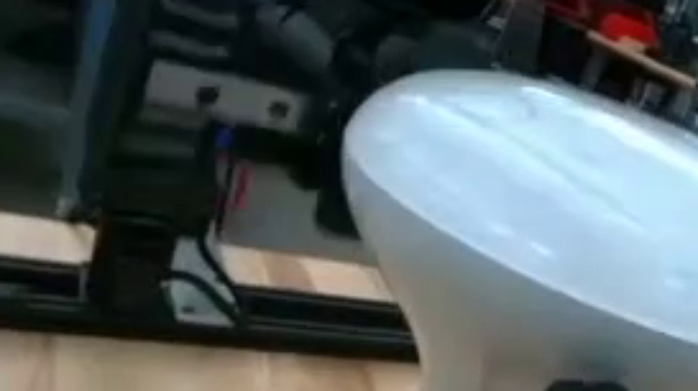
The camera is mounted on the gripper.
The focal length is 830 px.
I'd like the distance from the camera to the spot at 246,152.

approx. 238 mm

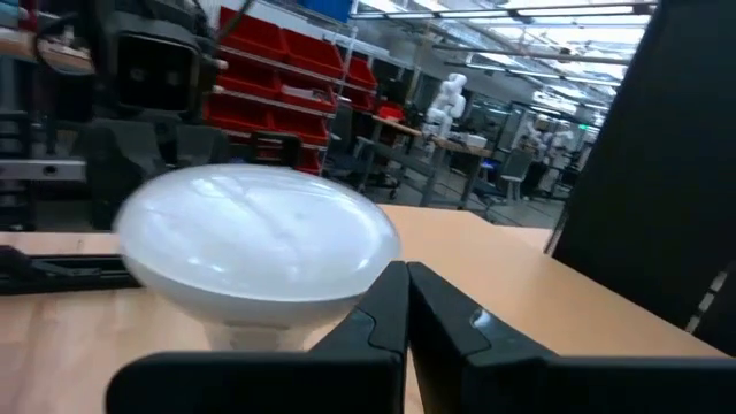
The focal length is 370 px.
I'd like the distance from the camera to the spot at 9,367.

approx. 384 mm

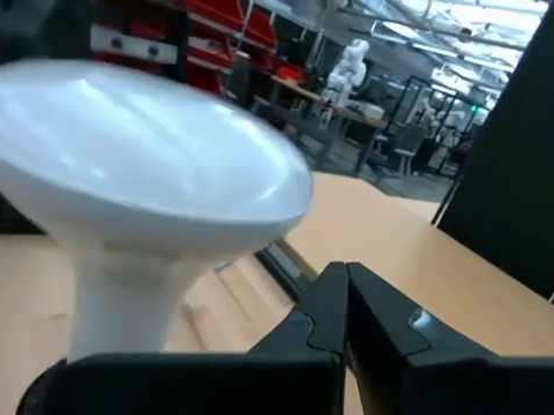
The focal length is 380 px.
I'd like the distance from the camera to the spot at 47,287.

approx. 464 mm

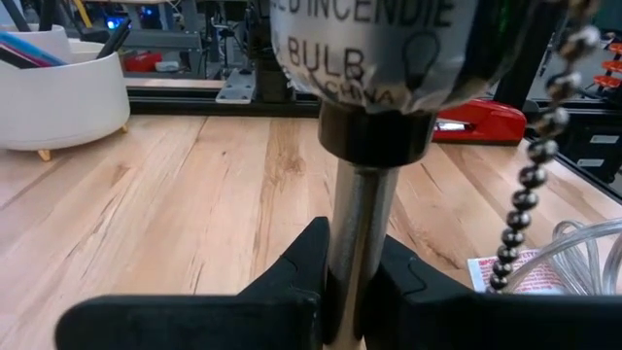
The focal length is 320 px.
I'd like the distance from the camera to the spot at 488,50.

approx. 48 mm

